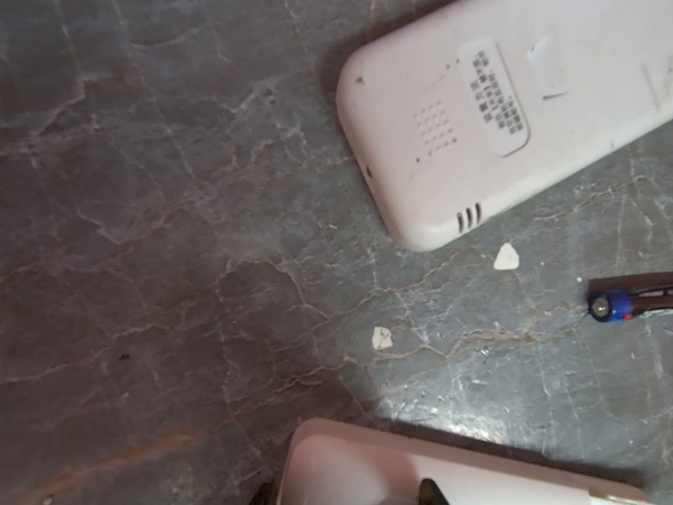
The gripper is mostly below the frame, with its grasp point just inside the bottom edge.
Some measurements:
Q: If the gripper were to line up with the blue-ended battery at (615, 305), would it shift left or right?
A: The answer is right.
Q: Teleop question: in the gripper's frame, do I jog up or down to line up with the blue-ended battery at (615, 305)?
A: The gripper should go up.
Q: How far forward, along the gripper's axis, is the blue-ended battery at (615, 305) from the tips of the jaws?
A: 0.037m from the fingertips.
